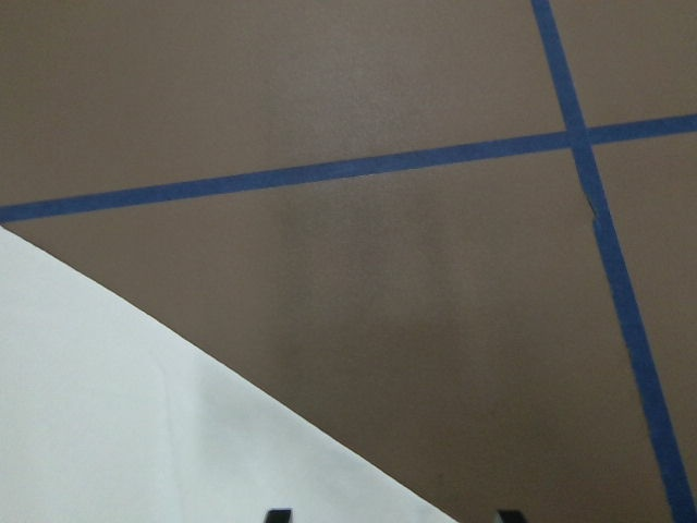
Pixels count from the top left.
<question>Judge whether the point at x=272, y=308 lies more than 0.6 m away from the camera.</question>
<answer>No</answer>
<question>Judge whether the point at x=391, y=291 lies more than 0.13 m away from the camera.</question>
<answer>Yes</answer>
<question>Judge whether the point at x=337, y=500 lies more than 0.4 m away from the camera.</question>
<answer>No</answer>
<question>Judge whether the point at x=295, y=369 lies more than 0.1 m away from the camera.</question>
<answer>Yes</answer>
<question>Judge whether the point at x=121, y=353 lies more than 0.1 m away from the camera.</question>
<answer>Yes</answer>
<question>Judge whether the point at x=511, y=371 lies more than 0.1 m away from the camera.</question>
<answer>Yes</answer>
